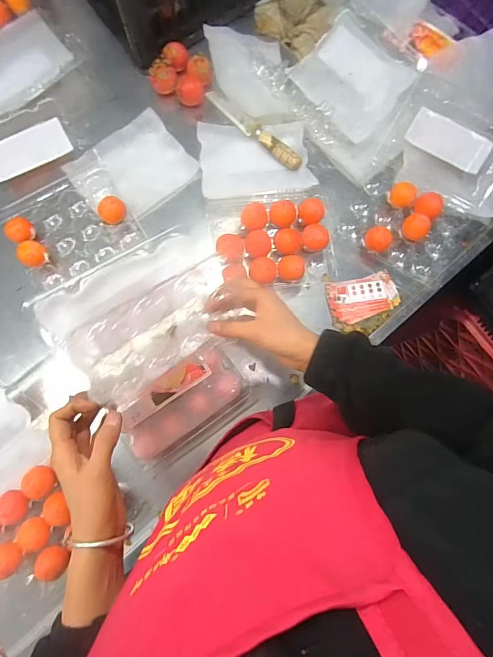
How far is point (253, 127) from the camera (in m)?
0.636
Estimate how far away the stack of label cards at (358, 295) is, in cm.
61.7
